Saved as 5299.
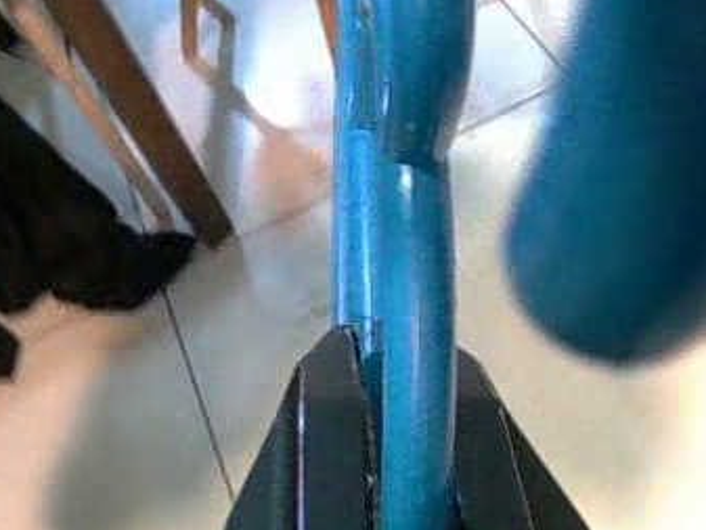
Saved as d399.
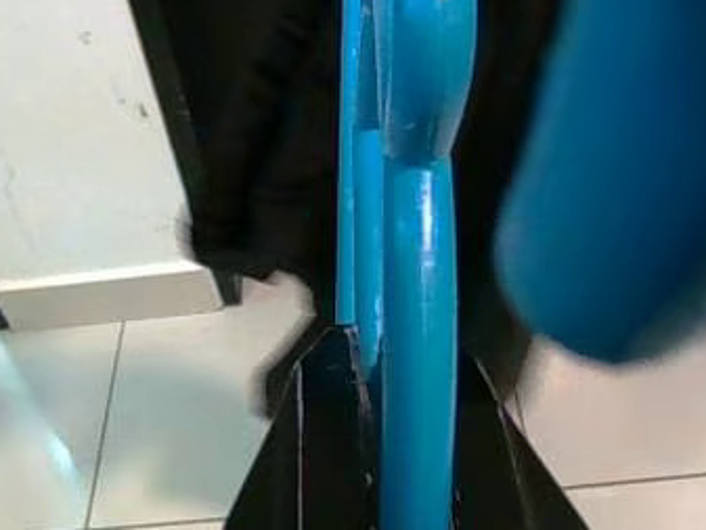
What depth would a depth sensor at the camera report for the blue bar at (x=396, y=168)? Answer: ~68 mm
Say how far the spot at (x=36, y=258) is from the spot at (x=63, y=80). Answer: ~279 mm
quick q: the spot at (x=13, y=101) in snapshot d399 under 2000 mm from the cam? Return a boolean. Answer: true
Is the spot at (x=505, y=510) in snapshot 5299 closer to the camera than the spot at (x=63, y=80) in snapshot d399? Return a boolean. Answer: true
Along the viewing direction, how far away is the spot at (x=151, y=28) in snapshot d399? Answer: ~917 mm
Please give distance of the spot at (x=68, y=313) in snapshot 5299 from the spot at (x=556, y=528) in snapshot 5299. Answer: ~1118 mm
